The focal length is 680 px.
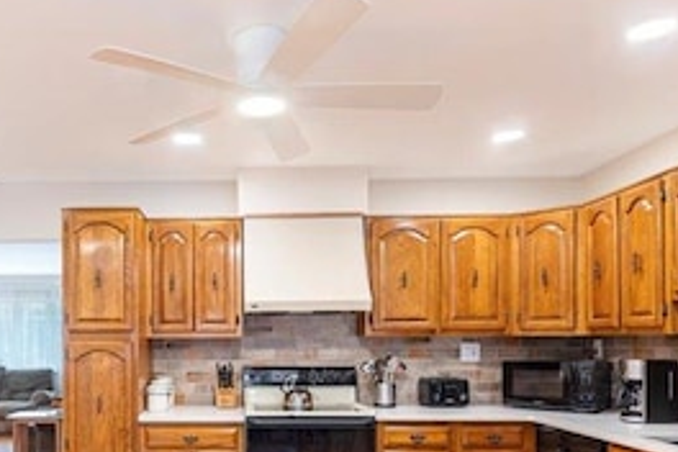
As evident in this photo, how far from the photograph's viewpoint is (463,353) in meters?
4.98

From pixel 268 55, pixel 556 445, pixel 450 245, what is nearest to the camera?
pixel 268 55

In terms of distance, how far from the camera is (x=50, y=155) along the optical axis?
403cm

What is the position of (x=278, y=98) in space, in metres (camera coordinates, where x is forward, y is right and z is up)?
(2.63, -0.25, 0.45)

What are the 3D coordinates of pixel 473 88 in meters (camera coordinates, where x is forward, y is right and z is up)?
(3.43, 0.57, 0.59)

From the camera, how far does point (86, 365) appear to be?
396 centimetres

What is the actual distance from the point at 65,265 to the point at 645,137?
3484mm

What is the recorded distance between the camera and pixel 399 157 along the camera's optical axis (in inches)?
179

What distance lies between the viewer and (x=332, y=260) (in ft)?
14.9

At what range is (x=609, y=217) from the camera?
4.17 metres

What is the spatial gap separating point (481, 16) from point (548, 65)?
2.07 feet

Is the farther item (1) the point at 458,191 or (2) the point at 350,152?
(1) the point at 458,191

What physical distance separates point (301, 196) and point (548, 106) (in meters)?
1.58

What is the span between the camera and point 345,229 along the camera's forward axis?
465 centimetres

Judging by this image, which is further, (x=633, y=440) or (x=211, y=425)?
(x=211, y=425)

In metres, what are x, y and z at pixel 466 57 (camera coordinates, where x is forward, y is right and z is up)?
(3.07, 0.47, 0.65)

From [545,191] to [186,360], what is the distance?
2.80 m

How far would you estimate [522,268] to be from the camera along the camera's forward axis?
477cm

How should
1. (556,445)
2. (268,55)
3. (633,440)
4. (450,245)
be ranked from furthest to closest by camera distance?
(450,245) → (556,445) → (633,440) → (268,55)

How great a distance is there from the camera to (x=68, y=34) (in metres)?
2.54

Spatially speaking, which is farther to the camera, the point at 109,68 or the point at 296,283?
the point at 296,283

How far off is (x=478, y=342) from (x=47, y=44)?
3535 millimetres

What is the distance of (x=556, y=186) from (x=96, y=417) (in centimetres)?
354
